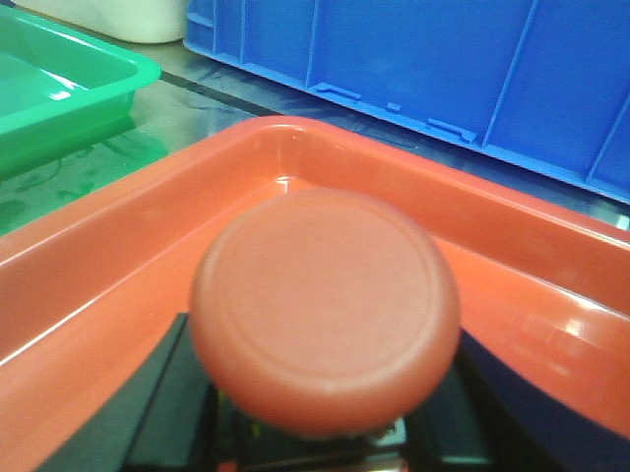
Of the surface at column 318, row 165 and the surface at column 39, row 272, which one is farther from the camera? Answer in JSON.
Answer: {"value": "surface at column 318, row 165"}
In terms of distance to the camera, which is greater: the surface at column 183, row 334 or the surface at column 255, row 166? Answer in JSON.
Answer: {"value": "surface at column 255, row 166"}
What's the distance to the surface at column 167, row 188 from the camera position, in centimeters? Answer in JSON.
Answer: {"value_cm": 21.7}
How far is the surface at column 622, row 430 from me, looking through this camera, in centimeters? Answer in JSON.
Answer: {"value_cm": 17.0}
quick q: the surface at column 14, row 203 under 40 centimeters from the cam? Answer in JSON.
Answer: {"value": true}
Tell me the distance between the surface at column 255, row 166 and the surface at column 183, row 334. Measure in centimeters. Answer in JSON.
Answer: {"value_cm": 17.4}
